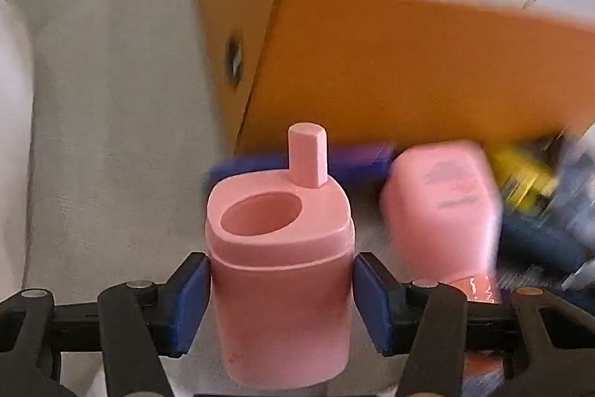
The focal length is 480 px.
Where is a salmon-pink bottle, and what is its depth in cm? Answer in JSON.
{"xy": [264, 332], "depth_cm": 12.8}
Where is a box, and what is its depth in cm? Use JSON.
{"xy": [400, 4], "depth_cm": 17.4}
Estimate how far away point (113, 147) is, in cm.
24.0
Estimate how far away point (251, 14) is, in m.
0.192
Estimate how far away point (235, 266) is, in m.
0.124
